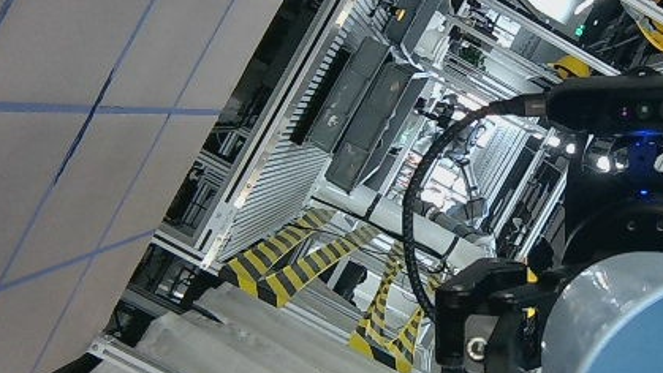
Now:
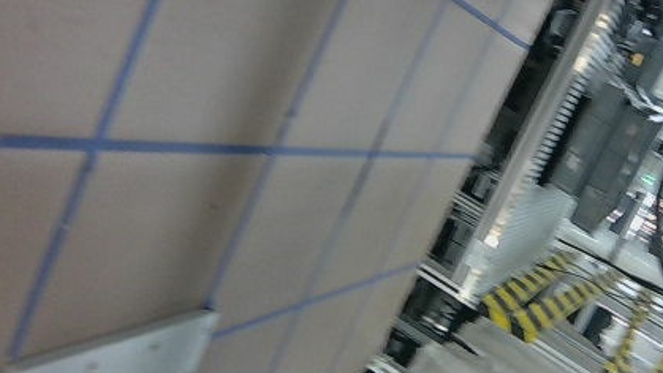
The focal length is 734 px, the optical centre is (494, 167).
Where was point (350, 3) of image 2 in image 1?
out of view
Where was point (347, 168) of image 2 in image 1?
[61, 125]
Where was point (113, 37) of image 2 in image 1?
out of view
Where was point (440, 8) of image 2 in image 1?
out of view
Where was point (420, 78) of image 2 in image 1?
[156, 22]
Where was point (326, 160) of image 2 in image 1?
[31, 117]
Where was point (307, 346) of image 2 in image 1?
[7, 336]
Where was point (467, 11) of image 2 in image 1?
out of view
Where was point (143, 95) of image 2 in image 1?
out of view
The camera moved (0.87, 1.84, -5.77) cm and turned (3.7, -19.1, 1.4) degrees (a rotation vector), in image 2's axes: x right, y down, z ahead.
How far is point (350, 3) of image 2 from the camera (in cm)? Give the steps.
In image 1: out of view, so can't triangulate
Depth by eye: about 75.8 cm
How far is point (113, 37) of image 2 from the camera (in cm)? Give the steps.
In image 1: out of view, so can't triangulate
Depth by eye: about 50.7 cm
